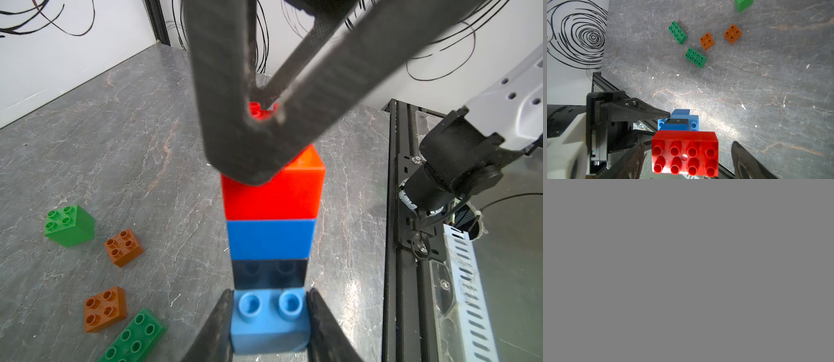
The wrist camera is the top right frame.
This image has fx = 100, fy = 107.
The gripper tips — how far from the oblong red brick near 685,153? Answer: It measures 0.007 m.
